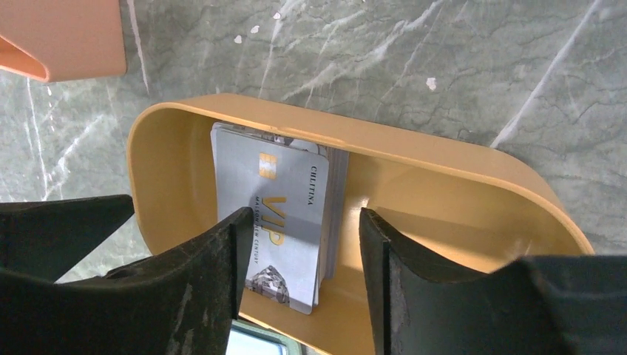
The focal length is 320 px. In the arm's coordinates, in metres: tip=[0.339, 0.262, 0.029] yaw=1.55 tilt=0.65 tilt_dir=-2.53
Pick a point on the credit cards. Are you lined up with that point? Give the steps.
Credit cards: pixel (288, 192)
Where the gripper would land if lowered straight down: (306, 216)
Error right in the picture ~ -0.004 m
Error up in the picture ~ 0.014 m
Picture right, in the arm's axes = (cos(yaw), sin(yaw)) = (cos(1.55), sin(1.55)) = (0.021, 1.000)
Picture up, in the arm's axes = (-sin(yaw), cos(yaw)) = (-1.000, 0.021)
Move = error right * picture right + error up * picture up = -0.004 * (0.021, 1.000) + 0.014 * (-1.000, 0.021) = (-0.014, -0.004) m
New position = tip + move = (0.339, 0.262) + (-0.014, -0.004) = (0.325, 0.258) m
Length of the move = sqrt((-0.014)**2 + (-0.004)**2) = 0.015 m
Lined up (within 0.02 m)? 0.015 < 0.02, so yes
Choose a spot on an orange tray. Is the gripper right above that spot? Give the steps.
Orange tray: pixel (414, 151)
Where the gripper would land if lowered straight down: (306, 216)
Error right in the picture ~ 0.046 m
Error up in the picture ~ 0.040 m
Picture right, in the arm's axes = (cos(yaw), sin(yaw)) = (cos(1.55), sin(1.55)) = (0.021, 1.000)
Picture up, in the arm's axes = (-sin(yaw), cos(yaw)) = (-1.000, 0.021)
Move = error right * picture right + error up * picture up = 0.046 * (0.021, 1.000) + 0.040 * (-1.000, 0.021) = (-0.039, 0.047) m
New position = tip + move = (0.339, 0.262) + (-0.039, 0.047) = (0.300, 0.309) m
Length of the move = sqrt((-0.039)**2 + 0.047**2) = 0.061 m
Lined up (within 0.02 m)? 0.061 >= 0.02, so no
